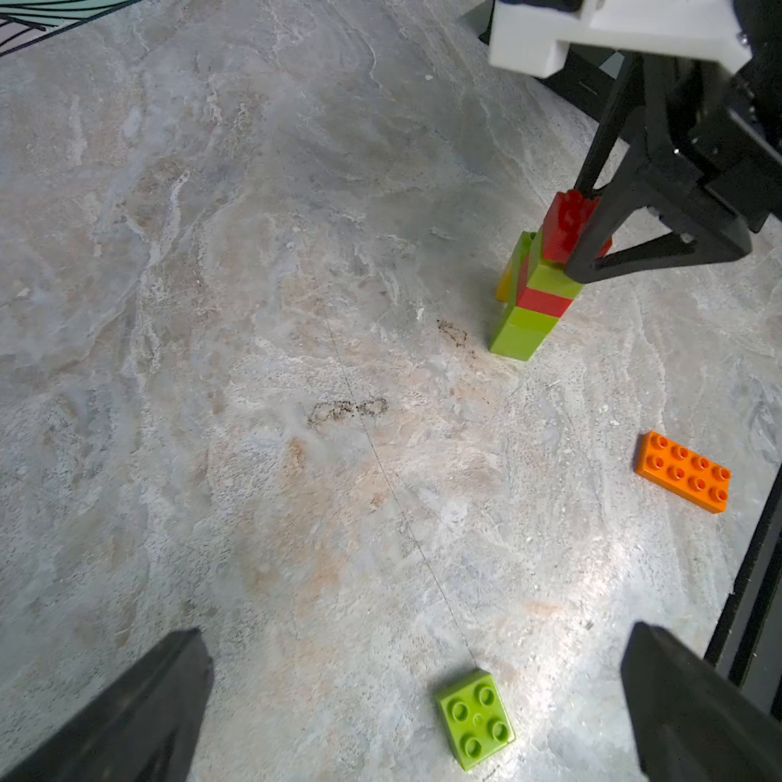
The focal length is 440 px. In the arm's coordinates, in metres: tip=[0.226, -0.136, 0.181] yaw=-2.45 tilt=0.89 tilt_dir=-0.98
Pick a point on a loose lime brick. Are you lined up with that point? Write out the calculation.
Loose lime brick: at (476, 717)
Where the gripper would land if it went straight down: (377, 621)
Offset right in the image: about 0.056 m
Offset up in the image: about -0.045 m
Image right, in the arm's axes = (cos(yaw), sin(yaw)) = (cos(-2.45), sin(-2.45)) = (-0.770, -0.638)
Image up, in the arm's axes = (-sin(yaw), cos(yaw)) = (0.638, -0.770)
Move = offset right * image right + offset up * image up = 0.056 * (-0.770, -0.638) + (-0.045) * (0.638, -0.770) = (-0.072, -0.001) m
New position = tip + move = (0.226, -0.136) + (-0.072, -0.001) = (0.154, -0.137) m
Length of the move = sqrt((-0.072)^2 + (-0.001)^2) = 0.072 m
Lined up (within 0.02 m)? 0.072 >= 0.02, so no
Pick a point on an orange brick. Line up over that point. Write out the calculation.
Orange brick: at (683, 471)
Where the gripper would land if it went straight down: (377, 621)
Offset right in the image: about 0.217 m
Offset up in the image: about 0.089 m
Image right, in the arm's axes = (cos(yaw), sin(yaw)) = (cos(-2.45), sin(-2.45)) = (-0.770, -0.638)
Image up, in the arm's axes = (-sin(yaw), cos(yaw)) = (0.638, -0.770)
Move = offset right * image right + offset up * image up = 0.217 * (-0.770, -0.638) + 0.089 * (0.638, -0.770) = (-0.110, -0.207) m
New position = tip + move = (0.226, -0.136) + (-0.110, -0.207) = (0.116, -0.343) m
Length of the move = sqrt((-0.110)^2 + (-0.207)^2) = 0.234 m
Already lined up (within 0.02 m)? 0.234 >= 0.02, so no
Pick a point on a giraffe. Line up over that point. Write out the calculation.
Giraffe: at (534, 298)
Where the gripper would land if it went straight down: (377, 621)
Offset right in the image: about 0.096 m
Offset up in the image: about 0.180 m
Image right, in the arm's axes = (cos(yaw), sin(yaw)) = (cos(-2.45), sin(-2.45)) = (-0.770, -0.638)
Image up, in the arm's axes = (-sin(yaw), cos(yaw)) = (0.638, -0.770)
Move = offset right * image right + offset up * image up = 0.096 * (-0.770, -0.638) + 0.180 * (0.638, -0.770) = (0.041, -0.200) m
New position = tip + move = (0.226, -0.136) + (0.041, -0.200) = (0.267, -0.336) m
Length of the move = sqrt(0.041^2 + (-0.200)^2) = 0.204 m
Already lined up (within 0.02 m)? 0.204 >= 0.02, so no
